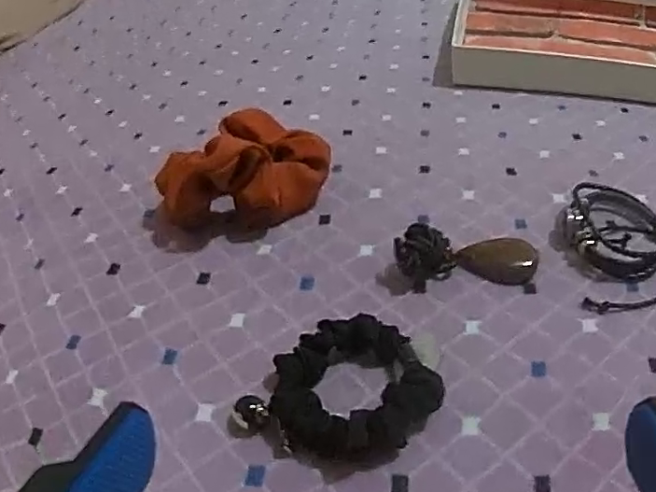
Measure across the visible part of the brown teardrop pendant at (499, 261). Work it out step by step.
Real size ≈ 4.0 cm
Edge pixels: (456, 261), (538, 261)
Apparent size = 538 − 456 = 82 px
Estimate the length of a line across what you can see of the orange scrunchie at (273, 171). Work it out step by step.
Real size ≈ 9.2 cm
Edge pixels: (160, 169), (329, 167)
Apparent size = √((329 − 160)² + (169 − 167)²) = 169 px
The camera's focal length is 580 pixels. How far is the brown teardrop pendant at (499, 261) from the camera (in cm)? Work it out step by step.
Distance = focal length × real size ÷ apparent size = 580 × 4.0 ÷ 82 = 28.3 cm
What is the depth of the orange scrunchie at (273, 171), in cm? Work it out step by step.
Distance = focal length × real size ÷ apparent size = 580 × 9.2 ÷ 169 = 31.6 cm
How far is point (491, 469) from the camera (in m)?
0.197
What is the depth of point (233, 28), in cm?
60.8
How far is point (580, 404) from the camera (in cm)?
21.4
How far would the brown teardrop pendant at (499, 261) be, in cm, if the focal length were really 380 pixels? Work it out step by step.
Distance = focal length × real size ÷ apparent size = 380 × 4.0 ÷ 82 = 18.5 cm
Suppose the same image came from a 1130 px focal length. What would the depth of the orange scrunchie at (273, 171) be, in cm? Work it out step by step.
Distance = focal length × real size ÷ apparent size = 1130 × 9.2 ÷ 169 = 61.5 cm
